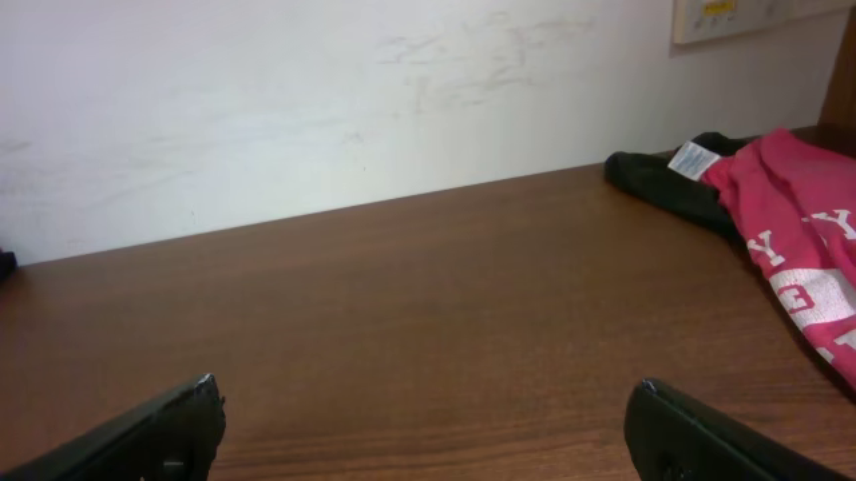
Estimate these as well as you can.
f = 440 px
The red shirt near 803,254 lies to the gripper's right.
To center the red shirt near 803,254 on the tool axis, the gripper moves 29.2 cm to the right and 7.8 cm down.
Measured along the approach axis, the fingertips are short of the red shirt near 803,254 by 22.8 cm.
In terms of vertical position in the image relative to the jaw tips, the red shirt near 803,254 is further up.
